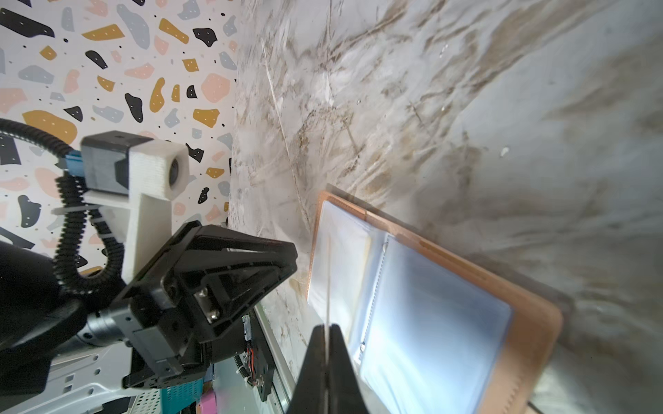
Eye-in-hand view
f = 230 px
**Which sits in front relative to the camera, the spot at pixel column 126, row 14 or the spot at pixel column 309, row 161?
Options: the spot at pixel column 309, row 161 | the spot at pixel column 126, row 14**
the spot at pixel column 309, row 161

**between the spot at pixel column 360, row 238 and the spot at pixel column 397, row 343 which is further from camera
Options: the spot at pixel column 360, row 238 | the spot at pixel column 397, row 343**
the spot at pixel column 360, row 238

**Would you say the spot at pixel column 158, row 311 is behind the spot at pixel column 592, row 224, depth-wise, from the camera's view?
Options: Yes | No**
Yes

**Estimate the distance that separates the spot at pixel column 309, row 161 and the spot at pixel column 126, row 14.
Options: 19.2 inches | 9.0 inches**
19.2 inches

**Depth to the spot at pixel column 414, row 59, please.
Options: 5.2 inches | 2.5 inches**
5.2 inches

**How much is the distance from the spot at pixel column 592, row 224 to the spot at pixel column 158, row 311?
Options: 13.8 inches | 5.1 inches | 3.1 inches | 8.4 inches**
8.4 inches

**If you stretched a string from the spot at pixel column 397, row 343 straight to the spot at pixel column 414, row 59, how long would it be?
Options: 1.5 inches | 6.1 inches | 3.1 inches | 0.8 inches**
6.1 inches

